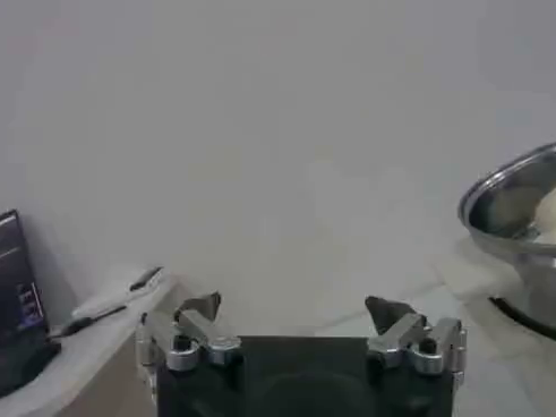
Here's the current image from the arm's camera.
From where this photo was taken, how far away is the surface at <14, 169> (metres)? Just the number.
0.746
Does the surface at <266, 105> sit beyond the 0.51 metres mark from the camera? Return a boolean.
True
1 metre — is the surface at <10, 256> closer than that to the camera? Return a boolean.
True
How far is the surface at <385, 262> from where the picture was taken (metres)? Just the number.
0.678
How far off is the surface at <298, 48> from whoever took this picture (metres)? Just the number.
0.622
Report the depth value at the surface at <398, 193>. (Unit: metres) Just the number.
0.648
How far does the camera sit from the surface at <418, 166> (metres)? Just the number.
0.632
